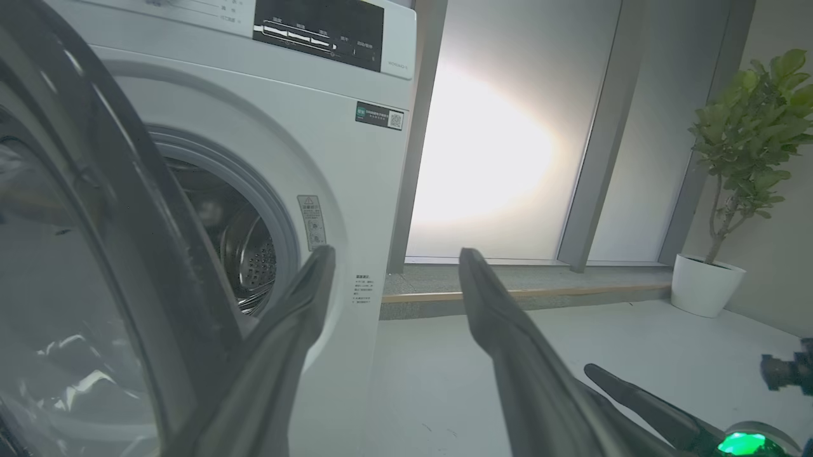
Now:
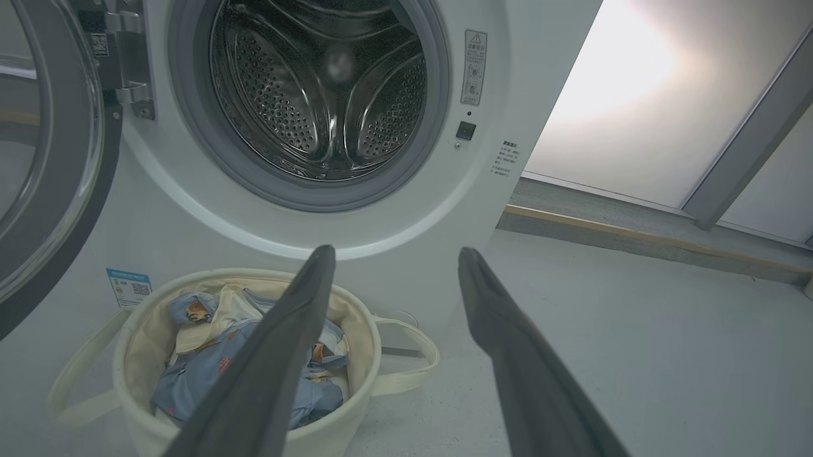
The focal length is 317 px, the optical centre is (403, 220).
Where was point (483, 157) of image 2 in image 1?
[342, 292]
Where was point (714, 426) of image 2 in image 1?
out of view
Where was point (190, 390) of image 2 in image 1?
out of view
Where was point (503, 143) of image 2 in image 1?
[356, 277]
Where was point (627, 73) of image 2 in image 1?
[479, 163]
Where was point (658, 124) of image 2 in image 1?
[514, 197]
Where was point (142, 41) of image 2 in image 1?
out of view
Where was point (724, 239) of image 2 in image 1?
[596, 276]
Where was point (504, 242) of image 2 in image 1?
[415, 333]
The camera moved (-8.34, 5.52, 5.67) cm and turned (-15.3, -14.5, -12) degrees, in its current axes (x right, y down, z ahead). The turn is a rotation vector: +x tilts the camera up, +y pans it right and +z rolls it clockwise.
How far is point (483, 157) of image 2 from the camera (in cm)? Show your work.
Match in image 1: (342, 292)
Lens distortion: small
Corrected for the turn = (342, 292) rotated by (15.3, 14.5, 12) degrees = (419, 200)
Shift in x = 419 - 483 = -64 px
Pixels from centre = 419 - 403 = 16 px
Depth = (focal length × move right - pixels from centre × move ahead) / shift = (317 × (-8.34) - 16 × 5.67) / (-64) = (-2643.78 - 90.72) / (-64) = -2734.5 / (-64) = 42.7 cm
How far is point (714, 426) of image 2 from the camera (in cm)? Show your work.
Match in image 1: out of view, so can't triangulate
Depth ≈ 71.0 cm
